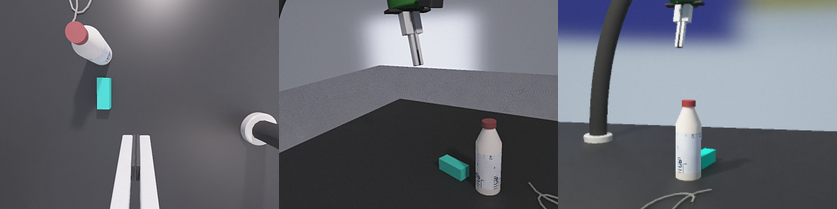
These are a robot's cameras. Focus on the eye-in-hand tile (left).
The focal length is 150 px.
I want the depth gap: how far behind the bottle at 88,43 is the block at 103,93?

approximately 12.6 centimetres

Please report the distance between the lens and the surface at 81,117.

approximately 40.2 centimetres

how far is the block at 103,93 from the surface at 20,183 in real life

approximately 36.5 centimetres

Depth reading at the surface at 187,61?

approximately 38.9 centimetres

